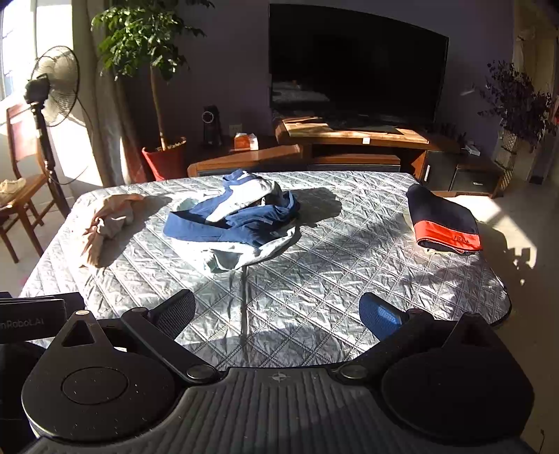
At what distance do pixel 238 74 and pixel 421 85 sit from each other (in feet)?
3.465

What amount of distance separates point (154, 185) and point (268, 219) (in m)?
0.494

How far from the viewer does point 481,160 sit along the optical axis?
1503 millimetres

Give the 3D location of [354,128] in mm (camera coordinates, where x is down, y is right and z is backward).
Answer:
(-582, 415, -1313)

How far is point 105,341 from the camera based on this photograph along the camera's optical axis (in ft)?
0.198

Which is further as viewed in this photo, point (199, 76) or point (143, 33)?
point (199, 76)

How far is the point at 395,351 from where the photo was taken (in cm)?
6.5

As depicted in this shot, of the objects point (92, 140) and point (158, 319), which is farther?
point (92, 140)

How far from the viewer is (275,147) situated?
1405mm

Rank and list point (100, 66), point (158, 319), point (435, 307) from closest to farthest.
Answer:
point (158, 319), point (435, 307), point (100, 66)

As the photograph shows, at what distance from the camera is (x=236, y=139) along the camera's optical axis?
1.355m

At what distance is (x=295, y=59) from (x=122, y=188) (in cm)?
99.8

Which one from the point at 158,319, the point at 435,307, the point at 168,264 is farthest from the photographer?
the point at 168,264

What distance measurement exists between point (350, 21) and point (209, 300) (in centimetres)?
137.3

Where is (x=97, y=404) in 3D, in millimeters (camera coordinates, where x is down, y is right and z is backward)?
(37, -39, -37)

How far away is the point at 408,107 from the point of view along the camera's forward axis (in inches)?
50.30

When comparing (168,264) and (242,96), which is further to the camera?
(242,96)

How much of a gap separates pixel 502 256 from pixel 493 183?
74.4 centimetres

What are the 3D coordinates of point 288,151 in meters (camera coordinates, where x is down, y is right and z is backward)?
(-0.453, 0.055, -1.376)

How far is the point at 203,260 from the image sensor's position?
50.8cm

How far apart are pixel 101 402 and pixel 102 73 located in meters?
1.505

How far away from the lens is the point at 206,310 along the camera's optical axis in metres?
0.459

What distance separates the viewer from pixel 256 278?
1.714 ft
